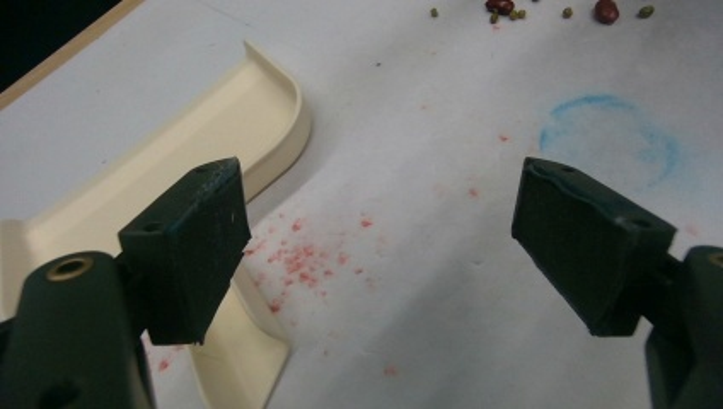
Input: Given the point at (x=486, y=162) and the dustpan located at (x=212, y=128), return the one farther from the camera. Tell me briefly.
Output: The dustpan located at (x=212, y=128) is the farther one.
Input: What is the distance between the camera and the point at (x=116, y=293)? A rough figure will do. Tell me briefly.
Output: It's roughly 0.06 metres from the lens.
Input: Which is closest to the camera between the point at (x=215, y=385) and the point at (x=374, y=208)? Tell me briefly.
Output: It looks like the point at (x=215, y=385) is nearer.
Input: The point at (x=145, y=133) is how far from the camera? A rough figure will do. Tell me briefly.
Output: It's about 0.24 metres away.
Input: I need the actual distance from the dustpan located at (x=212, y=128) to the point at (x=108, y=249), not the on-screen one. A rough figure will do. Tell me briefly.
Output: Roughly 0.08 metres in a straight line.
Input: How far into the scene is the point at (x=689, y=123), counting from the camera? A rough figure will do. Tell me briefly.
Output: It's about 0.14 metres away.
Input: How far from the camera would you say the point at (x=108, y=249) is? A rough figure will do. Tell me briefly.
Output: Maybe 0.19 metres.
